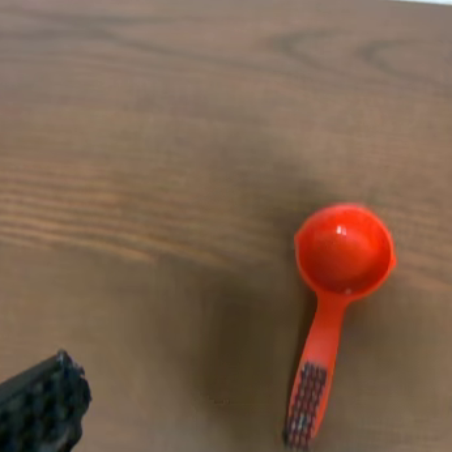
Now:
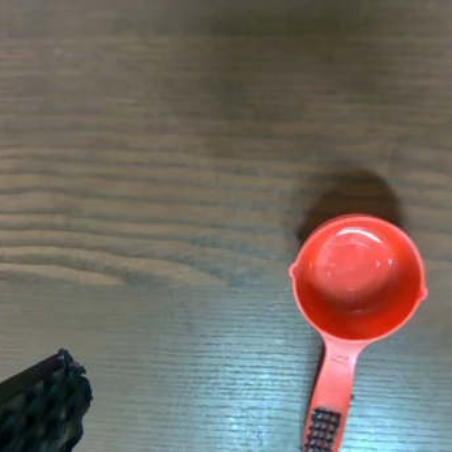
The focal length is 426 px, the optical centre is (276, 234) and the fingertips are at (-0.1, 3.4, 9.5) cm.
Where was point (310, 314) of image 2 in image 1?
[308, 273]
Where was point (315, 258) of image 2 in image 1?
[312, 233]
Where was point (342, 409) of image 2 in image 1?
[329, 363]
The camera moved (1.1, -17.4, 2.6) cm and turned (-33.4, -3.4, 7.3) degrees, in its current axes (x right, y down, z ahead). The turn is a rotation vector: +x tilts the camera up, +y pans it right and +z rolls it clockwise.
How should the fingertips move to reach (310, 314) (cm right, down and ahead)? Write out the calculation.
Match in image 1: (308, 273)
Lens distortion: small
Corrected for the turn = (308, 273) rotated by (33.4, 3.4, -7.3) degrees = (328, -1)
Parallax in y = -1 − 314 = -315 px
Pixels from centre = -1 − 234 = -235 px
Depth = (focal length × move down − pixels from centre × move ahead) ÷ parallax = (426 × (-17.4) − (-235) × 2.6) ÷ (-315) = (-7412.4 − (-611)) ÷ (-315) = -6801.4 ÷ (-315) = 21.6 cm
Right of the camera = (x − centre x) × depth ÷ focal length = (310 − 276) × 21.6 ÷ 426 = 1.7 cm
Down from the camera = (y − centre y) × depth ÷ focal length = (314 − 234) × 21.6 ÷ 426 = 4.1 cm
Offset = (right, down, depth) − fingertips = (1.7, 4.1, 21.6) − (-0.1, 3.4, 9.5) = (1.8, 0.7, 12.1) cm
Between the fingers? no
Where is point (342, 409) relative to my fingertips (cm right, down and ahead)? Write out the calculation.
Match in image 1: (329, 363)
Lens distortion: small
Corrected for the turn = (329, 363) rotated by (33.4, 3.4, -7.3) degrees = (356, 98)
Parallax in y = 98 − 409 = -311 px
Pixels from centre = 98 − 234 = -136 px
Depth = (focal length × move down − pixels from centre × move ahead) ÷ parallax = (426 × (-17.4) − (-136) × 2.6) ÷ (-311) = (-7412.4 − (-353.6)) ÷ (-311) = -7058.8 ÷ (-311) = 22.7 cm
Right of the camera = (x − centre x) × depth ÷ focal length = (342 − 276) × 22.7 ÷ 426 = 3.5 cm
Down from the camera = (y − centre y) × depth ÷ focal length = (409 − 234) × 22.7 ÷ 426 = 9.3 cm
Offset = (right, down, depth) − fingertips = (3.5, 9.3, 22.7) − (-0.1, 3.4, 9.5) = (3.6, 5.9, 13.2) cm
Between the fingers? no
